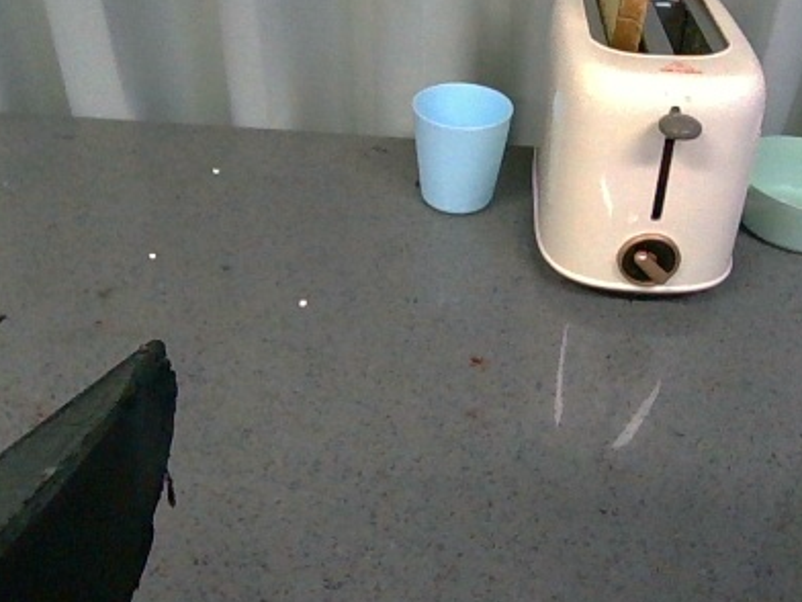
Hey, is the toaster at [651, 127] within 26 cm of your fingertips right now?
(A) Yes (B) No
(B) No
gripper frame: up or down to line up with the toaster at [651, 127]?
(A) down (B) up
(A) down
